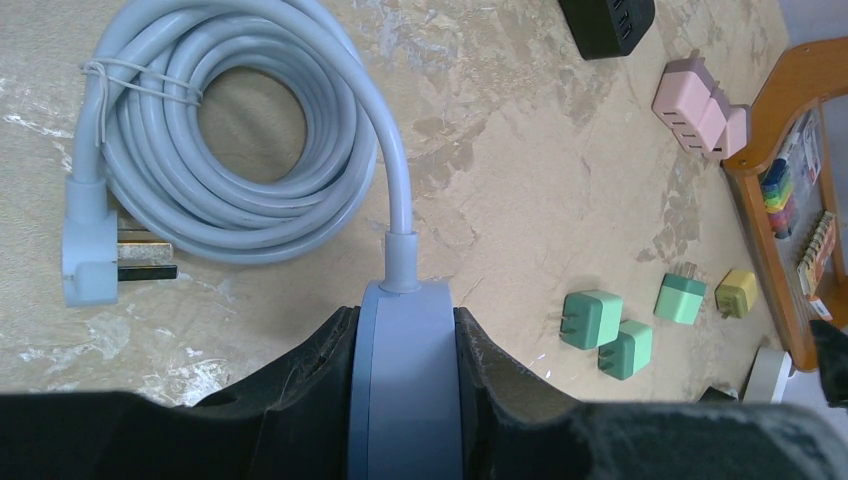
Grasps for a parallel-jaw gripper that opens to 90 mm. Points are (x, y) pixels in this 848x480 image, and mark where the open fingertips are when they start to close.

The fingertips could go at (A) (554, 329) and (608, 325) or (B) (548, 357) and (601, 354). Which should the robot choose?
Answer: A

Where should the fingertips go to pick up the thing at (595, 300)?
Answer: [[559, 344], [607, 287]]

